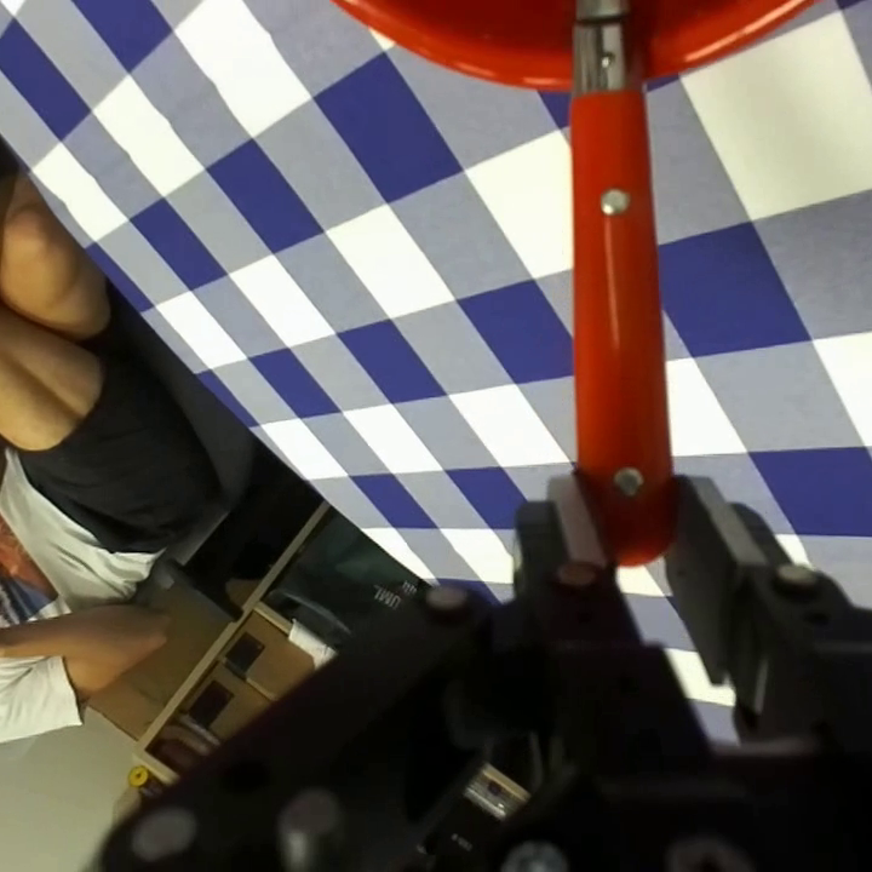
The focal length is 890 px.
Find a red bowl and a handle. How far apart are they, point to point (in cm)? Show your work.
Red bowl: pixel (499, 40), depth ≈ 18.0 cm
Handle: pixel (618, 313), depth ≈ 16.0 cm
Offset across the image ≈ 6.1 cm
Depth offset = 18.0 − 16.0 = 2.0 cm
Distance = √(offset across the image² + depth offset²) = √(6.1² + 2.0²) = 6.4 cm
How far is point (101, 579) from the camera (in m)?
1.335
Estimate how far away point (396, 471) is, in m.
0.459
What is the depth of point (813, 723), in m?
0.103
